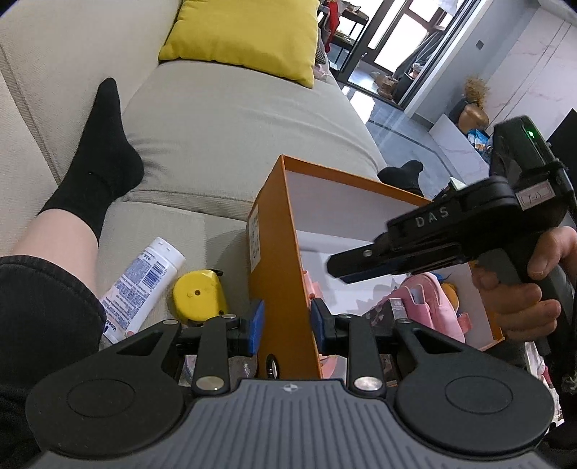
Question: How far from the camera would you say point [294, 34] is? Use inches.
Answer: 22.3 inches

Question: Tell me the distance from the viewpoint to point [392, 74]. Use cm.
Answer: 263.6 centimetres

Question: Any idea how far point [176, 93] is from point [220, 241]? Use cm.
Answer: 33.7 centimetres

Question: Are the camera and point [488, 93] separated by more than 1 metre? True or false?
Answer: true

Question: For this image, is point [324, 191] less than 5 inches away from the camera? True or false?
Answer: false

